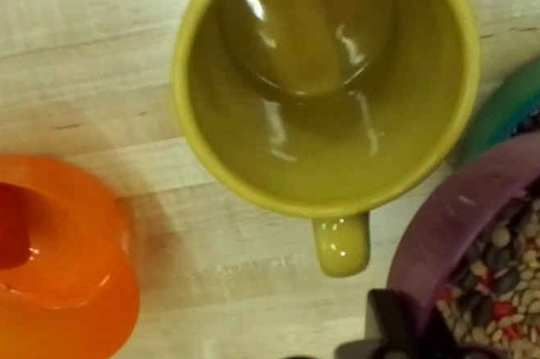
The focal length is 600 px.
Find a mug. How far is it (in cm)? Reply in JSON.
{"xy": [325, 62], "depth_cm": 25.7}
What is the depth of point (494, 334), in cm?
20.5
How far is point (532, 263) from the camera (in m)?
0.198
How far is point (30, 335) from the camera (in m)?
0.321
